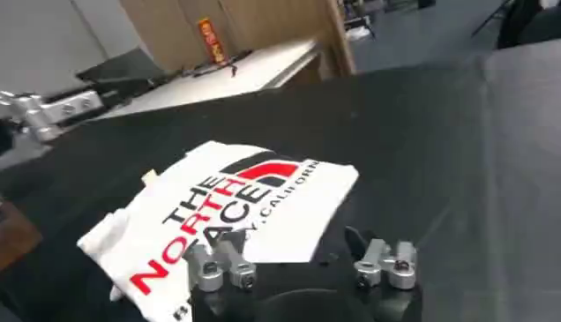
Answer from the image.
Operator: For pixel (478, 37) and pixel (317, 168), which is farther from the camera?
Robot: The farther one is pixel (478, 37).
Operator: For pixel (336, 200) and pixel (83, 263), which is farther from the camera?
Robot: The farther one is pixel (83, 263).
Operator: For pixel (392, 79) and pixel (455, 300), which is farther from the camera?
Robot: The farther one is pixel (392, 79).
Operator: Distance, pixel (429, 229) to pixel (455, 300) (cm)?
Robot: Just about 6.0 cm.
